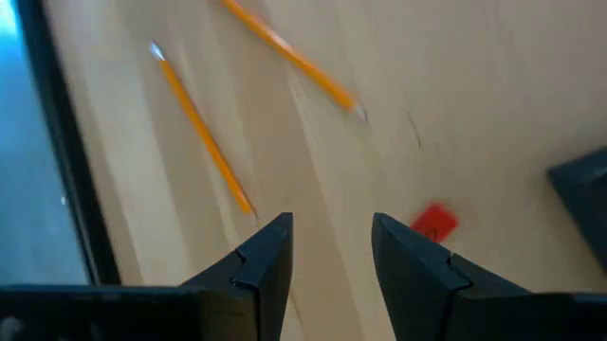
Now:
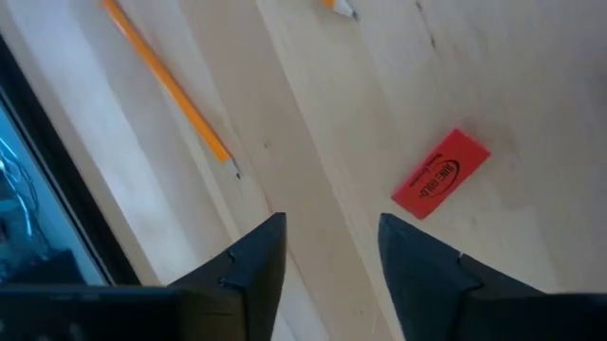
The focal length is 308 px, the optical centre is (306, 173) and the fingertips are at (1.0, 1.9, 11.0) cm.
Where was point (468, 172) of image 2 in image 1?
[443, 236]
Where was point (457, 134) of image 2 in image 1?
[435, 203]
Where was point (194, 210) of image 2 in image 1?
[209, 254]
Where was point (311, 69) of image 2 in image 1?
[330, 150]
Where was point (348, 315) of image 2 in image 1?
out of view
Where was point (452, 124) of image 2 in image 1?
[432, 198]
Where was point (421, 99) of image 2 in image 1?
[410, 178]
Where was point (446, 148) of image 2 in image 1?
[427, 215]
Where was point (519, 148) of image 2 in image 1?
[479, 221]
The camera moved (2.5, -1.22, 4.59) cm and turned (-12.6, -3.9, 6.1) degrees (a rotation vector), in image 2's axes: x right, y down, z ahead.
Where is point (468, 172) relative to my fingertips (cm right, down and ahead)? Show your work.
In image 1: (443, 236)
Lens distortion: small
With the camera's turn undone = (443, 236) rotated by (12.6, 3.9, -6.1) degrees = (469, 152)
Disparity in y = 152 − 172 = -20 px
Pixels from centre = 152 − 173 = -21 px
Depth = (focal length × move down − pixels from centre × move ahead) / disparity = (308 × (-1.22) − (-21) × 4.59) / (-20) = (-375.76 − (-96.39)) / (-20) = -279.37 / (-20) = 14.0 cm
Right of the camera = (x − centre x) × depth / focal length = (468 − 306) × 14.0 / 308 = 7.4 cm
Down from the camera = (y − centre y) × depth / focal length = (172 − 173) × 14.0 / 308 = 0.0 cm
From the fingertips = (right, down, depth) − fingertips = (7.4, 0.0, 14.0) − (1.0, 1.9, 11.0) = (6.4, -1.9, 3.0) cm
Is that point where the fingertips would close? no
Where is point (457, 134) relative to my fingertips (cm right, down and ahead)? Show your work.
In image 1: (435, 203)
Lens distortion: small, but the parallax is too slight for a reliable depth
Depth ≈ 14.2 cm
Right of the camera = (x − centre x) × depth / focal length = (457 − 306) × 14.2 / 308 = 7.0 cm
Down from the camera = (y − centre y) × depth / focal length = (134 − 173) × 14.2 / 308 = -1.8 cm
From the fingertips = (right, down, depth) − fingertips = (7.0, -1.8, 14.2) − (1.0, 1.9, 11.0) = (6.0, -3.7, 3.2) cm
Is that point where the fingertips would close? no
